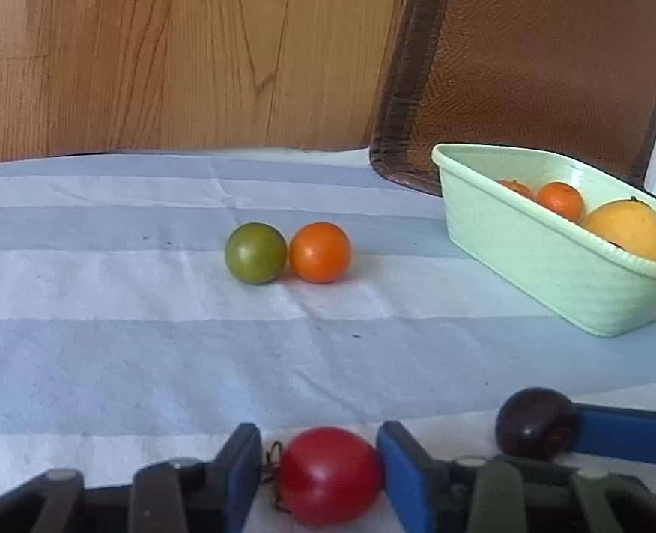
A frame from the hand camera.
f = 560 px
depth of the spot at (177, 259):
10.4 in
depth at the red tomato at (329, 476):
5.3 in
depth of the orange tomato at (319, 251):
10.1 in
the orange tomato at (319, 251) distance from the red tomato at (329, 476):
5.4 in
greater camera distance (the spot at (195, 2), the green tomato at (254, 253)):
the spot at (195, 2)
